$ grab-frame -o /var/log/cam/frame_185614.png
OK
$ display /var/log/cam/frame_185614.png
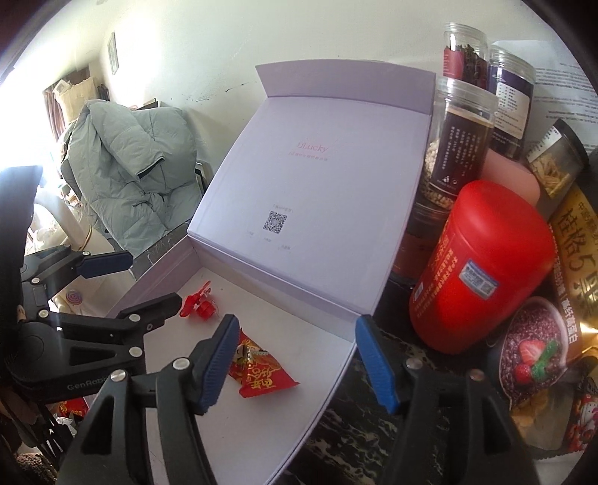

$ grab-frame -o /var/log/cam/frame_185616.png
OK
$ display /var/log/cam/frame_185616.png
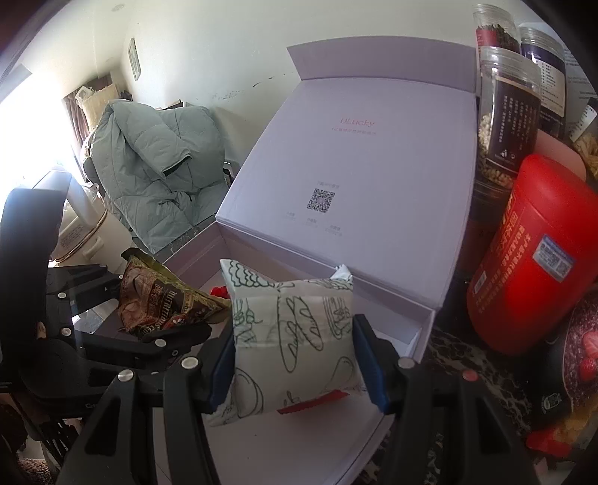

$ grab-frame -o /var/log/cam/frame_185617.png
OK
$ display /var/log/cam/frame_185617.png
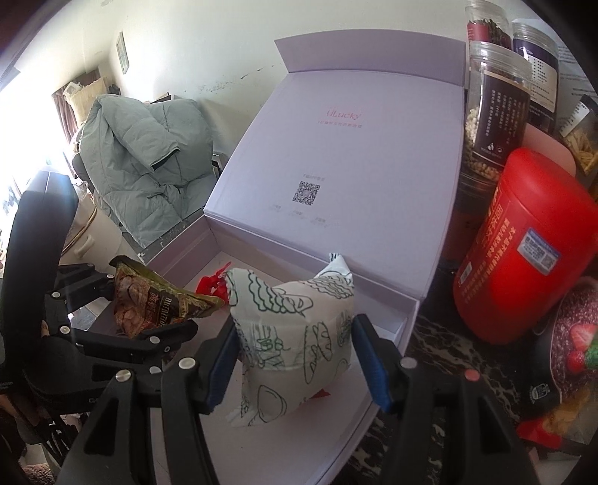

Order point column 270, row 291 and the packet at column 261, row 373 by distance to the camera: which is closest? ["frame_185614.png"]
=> packet at column 261, row 373
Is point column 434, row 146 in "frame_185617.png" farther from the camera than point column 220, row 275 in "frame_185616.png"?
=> no
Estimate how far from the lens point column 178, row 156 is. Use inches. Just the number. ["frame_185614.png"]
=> 26.4
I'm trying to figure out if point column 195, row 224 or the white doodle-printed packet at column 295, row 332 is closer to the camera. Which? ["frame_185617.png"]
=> white doodle-printed packet at column 295, row 332
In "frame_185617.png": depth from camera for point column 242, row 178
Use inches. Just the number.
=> 8.6
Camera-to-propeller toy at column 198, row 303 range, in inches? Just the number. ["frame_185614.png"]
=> 9.2
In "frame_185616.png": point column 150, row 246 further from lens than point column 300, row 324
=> yes
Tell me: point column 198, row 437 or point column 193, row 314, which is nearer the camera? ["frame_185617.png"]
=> point column 198, row 437
